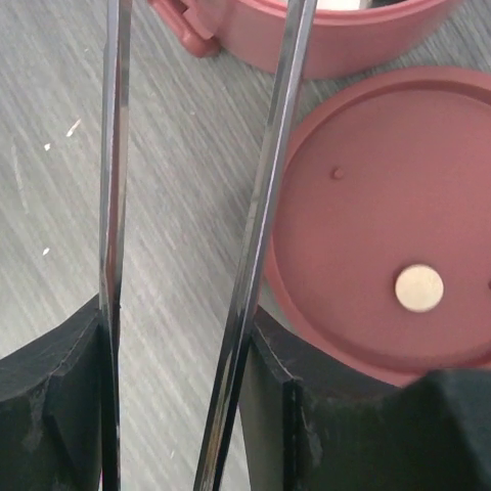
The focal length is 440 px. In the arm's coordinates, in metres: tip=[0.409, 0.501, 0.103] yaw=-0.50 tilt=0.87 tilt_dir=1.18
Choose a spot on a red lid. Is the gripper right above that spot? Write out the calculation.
Red lid: pixel (436, 248)
Where the gripper would land: (195, 284)
Gap right in the image ≈ 0.114 m
Gap up in the image ≈ 0.019 m
Image right, in the arm's axes = (cos(yaw), sin(yaw)) = (cos(-0.50), sin(-0.50)) = (0.878, -0.479)
Image up, in the arm's axes = (-sin(yaw), cos(yaw)) = (0.479, 0.878)
Move = gap right · image right + gap up · image up = 0.114 · (0.878, -0.479) + 0.019 · (0.479, 0.878) = (0.109, -0.038) m
New position = tip + move = (0.409, 0.501) + (0.109, -0.038) = (0.518, 0.463) m
Length of the move = √(0.109² + (-0.038)²) = 0.115 m
Lined up (within 0.02 m)? 0.115 ≥ 0.02, so no
